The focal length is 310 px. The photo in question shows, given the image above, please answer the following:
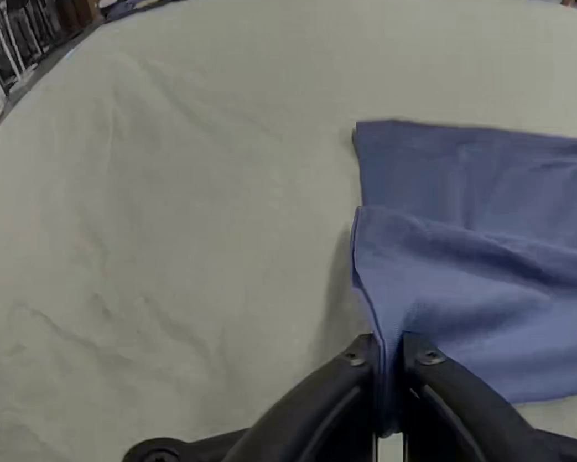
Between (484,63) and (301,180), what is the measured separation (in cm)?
34.4

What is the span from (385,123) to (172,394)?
309 mm

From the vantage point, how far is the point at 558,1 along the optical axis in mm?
806

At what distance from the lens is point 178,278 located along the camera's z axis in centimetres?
24.7

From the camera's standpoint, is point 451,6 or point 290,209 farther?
point 451,6

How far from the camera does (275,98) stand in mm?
354

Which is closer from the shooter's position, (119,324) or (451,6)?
(119,324)

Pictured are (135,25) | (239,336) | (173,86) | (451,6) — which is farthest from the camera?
(135,25)

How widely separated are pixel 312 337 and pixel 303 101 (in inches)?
10.14

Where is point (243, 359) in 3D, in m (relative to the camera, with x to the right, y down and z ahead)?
(-0.034, 0.087, 0.207)

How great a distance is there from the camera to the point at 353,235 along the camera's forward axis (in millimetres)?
236

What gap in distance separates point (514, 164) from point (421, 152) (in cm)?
8.9

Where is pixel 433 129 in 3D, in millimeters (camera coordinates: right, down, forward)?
(146, -105, 287)

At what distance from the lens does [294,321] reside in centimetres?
21.6

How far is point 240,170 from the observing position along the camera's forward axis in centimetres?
29.8

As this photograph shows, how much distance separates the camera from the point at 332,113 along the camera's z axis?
32.6cm

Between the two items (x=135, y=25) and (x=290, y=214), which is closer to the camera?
(x=290, y=214)

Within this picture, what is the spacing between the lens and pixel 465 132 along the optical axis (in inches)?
10.37

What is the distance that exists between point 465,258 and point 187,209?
0.774 ft

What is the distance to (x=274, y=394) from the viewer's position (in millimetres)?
192

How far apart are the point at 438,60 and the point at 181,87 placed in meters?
0.37

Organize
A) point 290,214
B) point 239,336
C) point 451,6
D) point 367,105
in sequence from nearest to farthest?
point 239,336 < point 290,214 < point 367,105 < point 451,6

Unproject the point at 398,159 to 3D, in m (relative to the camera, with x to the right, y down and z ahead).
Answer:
(0.100, -0.066, 0.273)
